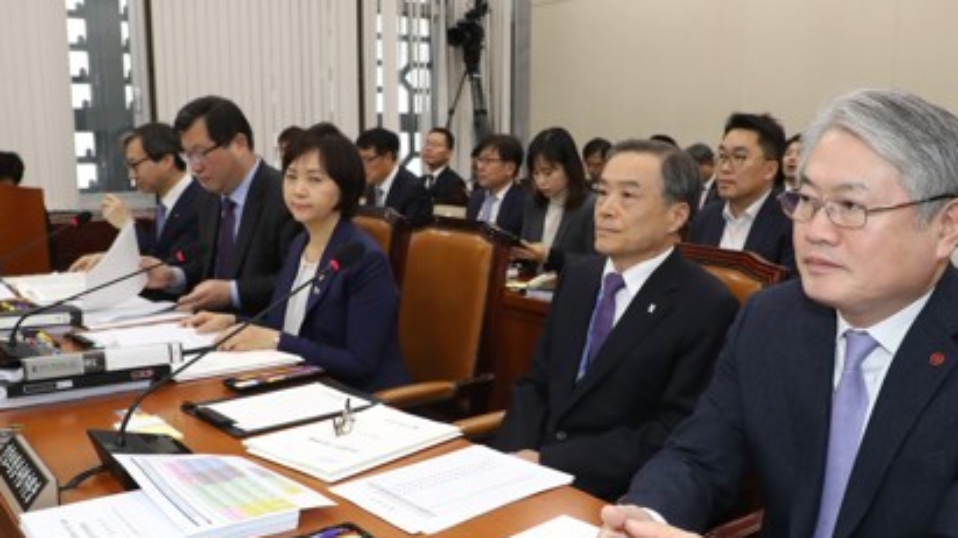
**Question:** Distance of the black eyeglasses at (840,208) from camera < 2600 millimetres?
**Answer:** Yes.

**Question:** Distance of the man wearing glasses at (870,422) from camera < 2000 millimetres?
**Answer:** Yes.

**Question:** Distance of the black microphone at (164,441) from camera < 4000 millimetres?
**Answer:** Yes.

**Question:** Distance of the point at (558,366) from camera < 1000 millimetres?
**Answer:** No.

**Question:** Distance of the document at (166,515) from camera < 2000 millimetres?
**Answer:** Yes.

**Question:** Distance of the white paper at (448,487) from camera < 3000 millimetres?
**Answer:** Yes.

